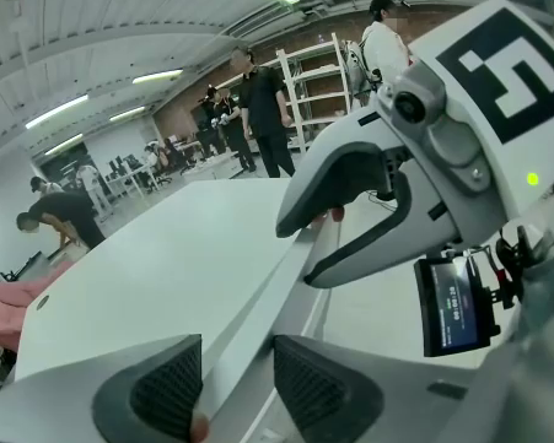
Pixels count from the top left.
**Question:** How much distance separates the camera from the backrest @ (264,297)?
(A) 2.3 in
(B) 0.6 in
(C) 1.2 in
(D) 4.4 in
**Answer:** (D) 4.4 in

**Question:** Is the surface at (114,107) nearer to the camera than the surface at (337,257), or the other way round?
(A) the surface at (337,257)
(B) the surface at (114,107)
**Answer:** (A) the surface at (337,257)

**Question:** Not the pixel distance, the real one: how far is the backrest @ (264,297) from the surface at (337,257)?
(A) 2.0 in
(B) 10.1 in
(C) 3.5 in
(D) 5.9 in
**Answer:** (A) 2.0 in

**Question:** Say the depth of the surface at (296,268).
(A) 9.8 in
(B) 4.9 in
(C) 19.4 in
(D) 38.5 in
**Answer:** (B) 4.9 in

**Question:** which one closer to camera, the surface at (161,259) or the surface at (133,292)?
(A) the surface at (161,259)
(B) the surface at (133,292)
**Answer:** (B) the surface at (133,292)

